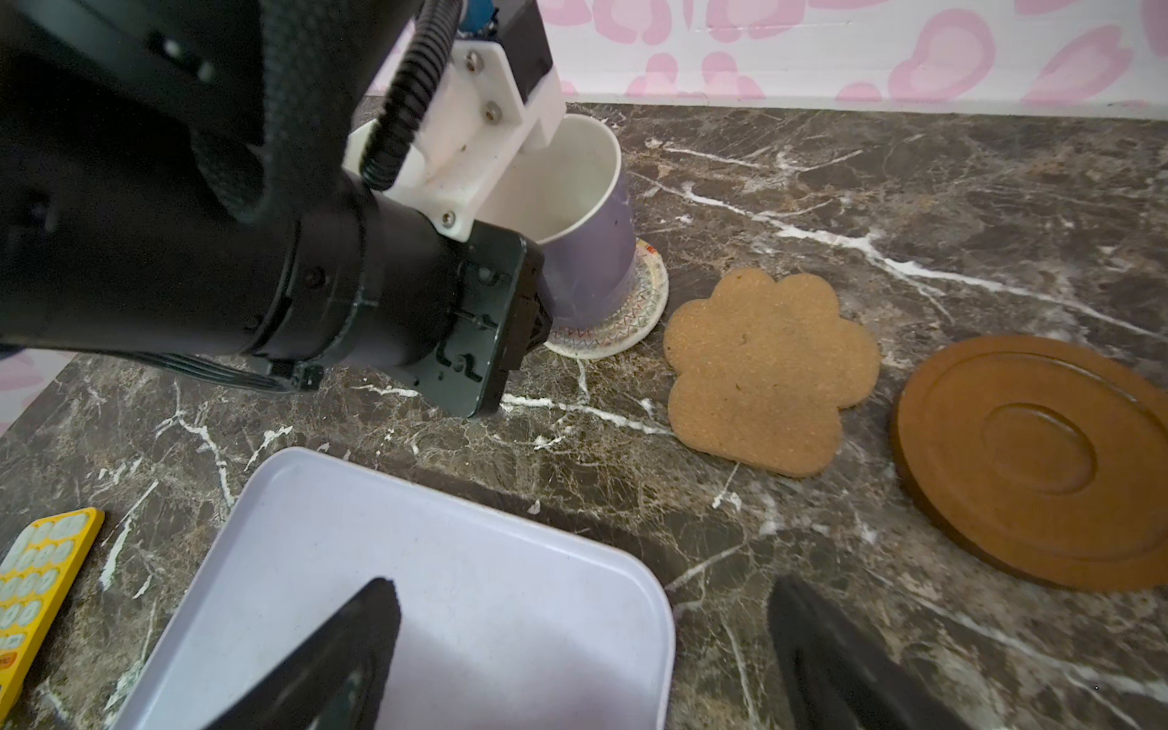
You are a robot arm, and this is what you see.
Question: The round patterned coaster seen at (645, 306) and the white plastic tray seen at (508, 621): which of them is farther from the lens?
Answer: round patterned coaster

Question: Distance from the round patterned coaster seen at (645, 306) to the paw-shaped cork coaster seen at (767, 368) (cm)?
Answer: 8.5

